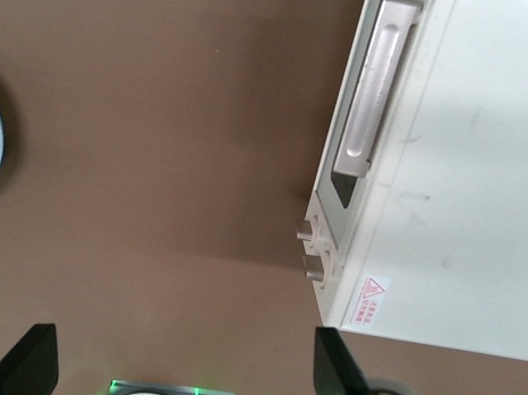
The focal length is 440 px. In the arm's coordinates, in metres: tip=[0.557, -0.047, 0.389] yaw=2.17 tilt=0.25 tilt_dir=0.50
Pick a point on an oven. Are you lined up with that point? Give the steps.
Oven: pixel (466, 131)
Where the gripper would land: (221, 101)
Error right in the image: about 0.181 m
Error up in the image: about 0.020 m (measured in the arm's xy plane; from this camera angle, the point appears below the landing spot)
Image right, in the arm's axes = (cos(yaw), sin(yaw)) = (cos(2.17), sin(2.17)) = (-0.564, 0.826)
Image up, in the arm's axes = (-sin(yaw), cos(yaw)) = (-0.826, -0.564)
Move = error right * image right + error up * image up = 0.181 * (-0.564, 0.826) + 0.020 * (-0.826, -0.564) = (-0.119, 0.138) m
New position = tip + move = (0.557, -0.047) + (-0.119, 0.138) = (0.438, 0.091) m
Length of the move = sqrt((-0.119)^2 + 0.138^2) = 0.182 m
Lined up (within 0.02 m)? 0.182 >= 0.02, so no
